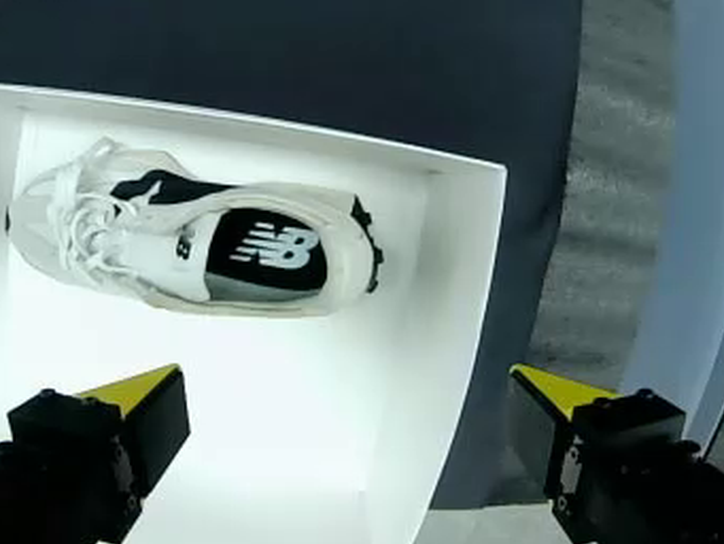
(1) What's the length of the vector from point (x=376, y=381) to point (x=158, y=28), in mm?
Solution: Estimated: 347 millimetres.
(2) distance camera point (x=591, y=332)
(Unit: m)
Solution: I'd say 0.391 metres.
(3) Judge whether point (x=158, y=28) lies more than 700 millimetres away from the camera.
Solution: No.
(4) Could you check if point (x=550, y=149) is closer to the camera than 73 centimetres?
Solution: Yes.
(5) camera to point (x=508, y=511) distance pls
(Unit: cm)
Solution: 43.1 centimetres or so.
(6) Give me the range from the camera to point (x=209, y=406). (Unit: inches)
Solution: Maybe 14.4 inches.
